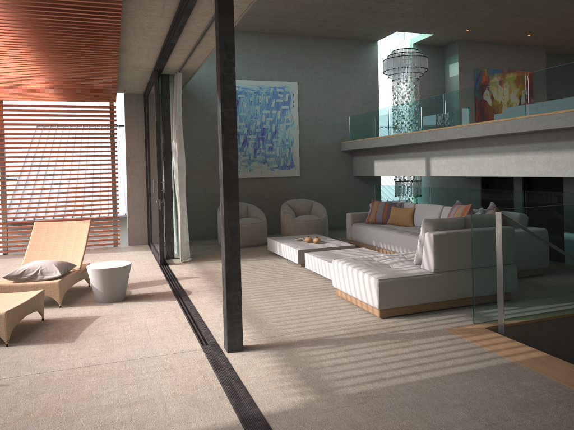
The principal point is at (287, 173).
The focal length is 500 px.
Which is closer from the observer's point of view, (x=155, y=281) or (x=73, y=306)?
(x=73, y=306)

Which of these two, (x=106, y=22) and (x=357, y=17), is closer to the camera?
(x=106, y=22)

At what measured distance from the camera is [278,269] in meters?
6.89

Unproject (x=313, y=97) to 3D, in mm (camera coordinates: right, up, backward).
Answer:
(587, 1672, -10919)

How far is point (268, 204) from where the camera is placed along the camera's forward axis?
1057cm

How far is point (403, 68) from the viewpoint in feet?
35.8

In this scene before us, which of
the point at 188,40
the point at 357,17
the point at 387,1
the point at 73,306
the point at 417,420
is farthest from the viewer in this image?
the point at 357,17

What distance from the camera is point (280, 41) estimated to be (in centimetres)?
1066

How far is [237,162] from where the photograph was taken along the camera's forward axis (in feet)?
12.4

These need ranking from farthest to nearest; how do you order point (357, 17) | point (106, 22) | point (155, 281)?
point (357, 17) → point (155, 281) → point (106, 22)

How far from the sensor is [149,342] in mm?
4079

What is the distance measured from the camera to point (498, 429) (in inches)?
101

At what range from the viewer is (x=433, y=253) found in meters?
4.64

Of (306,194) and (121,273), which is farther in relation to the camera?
(306,194)

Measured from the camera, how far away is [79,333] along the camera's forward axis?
14.3 feet

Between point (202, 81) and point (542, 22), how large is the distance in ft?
23.4

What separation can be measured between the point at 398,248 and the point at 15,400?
212 inches

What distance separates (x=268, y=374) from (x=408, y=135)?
6.06 m

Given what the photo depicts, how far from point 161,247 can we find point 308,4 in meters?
4.88

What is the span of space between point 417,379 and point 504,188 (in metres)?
7.04

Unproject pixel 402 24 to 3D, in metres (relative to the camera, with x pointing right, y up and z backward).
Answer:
(2.37, 3.06, -10.20)

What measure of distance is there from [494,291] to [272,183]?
665cm

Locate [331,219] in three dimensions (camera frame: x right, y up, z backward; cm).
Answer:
(98, -103, -1105)
